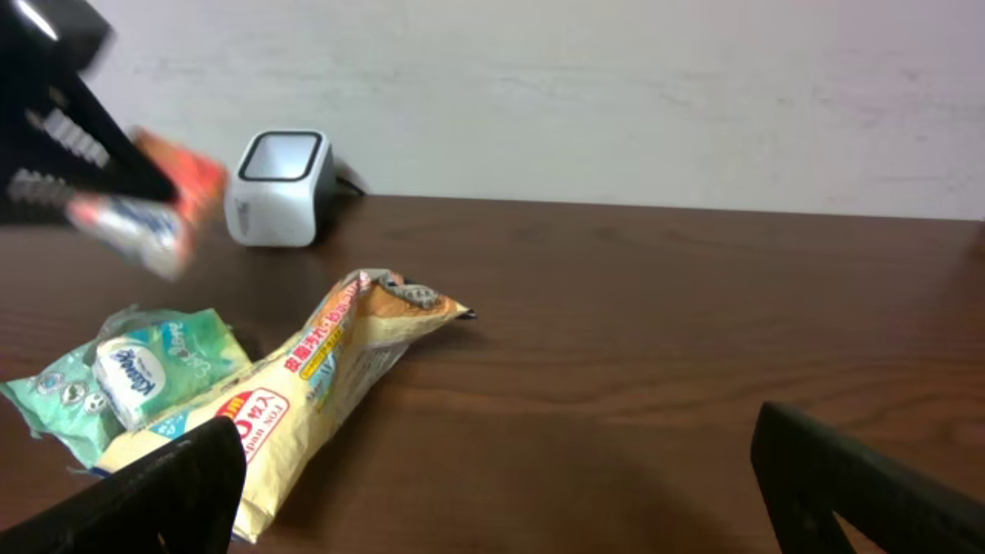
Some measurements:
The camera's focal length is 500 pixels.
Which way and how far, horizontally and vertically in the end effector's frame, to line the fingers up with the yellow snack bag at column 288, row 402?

left 94 mm / down 80 mm

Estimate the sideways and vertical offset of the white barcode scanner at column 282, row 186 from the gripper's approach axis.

left 198 mm / down 49 mm

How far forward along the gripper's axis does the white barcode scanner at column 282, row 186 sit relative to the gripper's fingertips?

391 mm

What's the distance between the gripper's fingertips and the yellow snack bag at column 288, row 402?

169 mm

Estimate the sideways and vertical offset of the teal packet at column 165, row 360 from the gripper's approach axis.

left 188 mm / down 94 mm

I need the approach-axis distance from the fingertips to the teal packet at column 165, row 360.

168 mm

